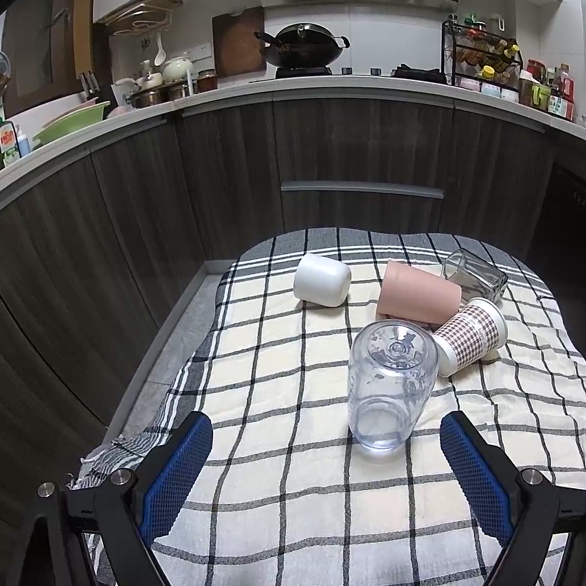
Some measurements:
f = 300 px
Pushing the pink cup @ (419, 298) to the checked cloth @ (280, 490) moves it, in depth from the camera, closer
If the robot picked up the pink cup @ (419, 298), it would carry it to the white cup @ (322, 280) by moving it to the left in the frame.
In this photo, the way the brown houndstooth cup @ (470, 337) must go, left or right, to reach the white cup @ (322, 280) is left.
The answer for where the pink cup @ (419, 298) is vertically in the image relative to the checked cloth @ (280, 490) is up.
direction to move the checked cloth @ (280, 490) to reach the pink cup @ (419, 298), left or right: right
Relative to the checked cloth @ (280, 490), the white cup @ (322, 280) in camera depth is farther.
